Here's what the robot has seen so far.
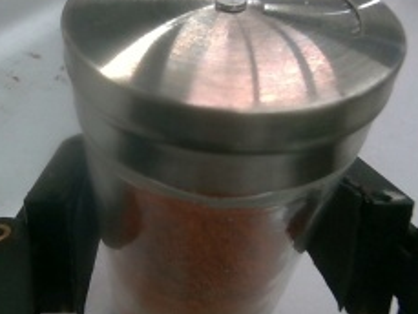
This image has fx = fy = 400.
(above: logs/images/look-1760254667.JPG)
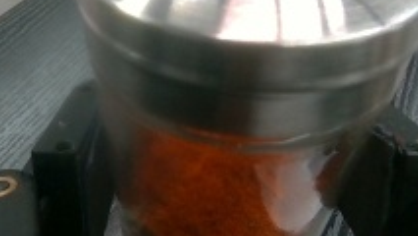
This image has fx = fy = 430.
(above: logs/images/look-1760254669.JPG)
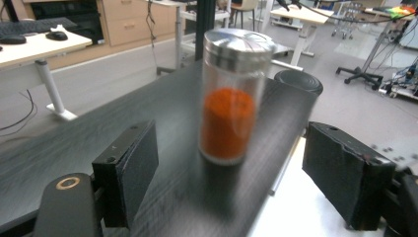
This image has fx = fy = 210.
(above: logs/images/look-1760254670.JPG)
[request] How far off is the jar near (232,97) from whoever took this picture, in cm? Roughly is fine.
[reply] 15
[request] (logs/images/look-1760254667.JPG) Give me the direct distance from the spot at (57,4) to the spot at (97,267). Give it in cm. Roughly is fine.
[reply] 21
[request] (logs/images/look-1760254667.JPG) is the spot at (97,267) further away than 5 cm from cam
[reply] yes
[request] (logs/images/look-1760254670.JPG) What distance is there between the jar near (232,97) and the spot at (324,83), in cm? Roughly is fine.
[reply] 265
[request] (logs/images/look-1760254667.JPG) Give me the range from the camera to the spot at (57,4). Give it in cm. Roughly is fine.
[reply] 27
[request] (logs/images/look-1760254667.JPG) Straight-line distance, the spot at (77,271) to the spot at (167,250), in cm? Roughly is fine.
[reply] 2
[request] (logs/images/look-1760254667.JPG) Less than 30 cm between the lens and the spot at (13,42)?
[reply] yes
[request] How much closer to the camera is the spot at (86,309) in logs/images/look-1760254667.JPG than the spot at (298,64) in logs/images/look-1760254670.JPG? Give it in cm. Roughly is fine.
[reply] 268
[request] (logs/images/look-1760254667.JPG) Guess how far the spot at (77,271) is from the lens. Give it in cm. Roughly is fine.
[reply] 7
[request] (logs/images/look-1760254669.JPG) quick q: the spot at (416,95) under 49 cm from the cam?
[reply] yes
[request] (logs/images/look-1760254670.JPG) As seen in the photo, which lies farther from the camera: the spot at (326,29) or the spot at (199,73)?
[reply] spot at (326,29)
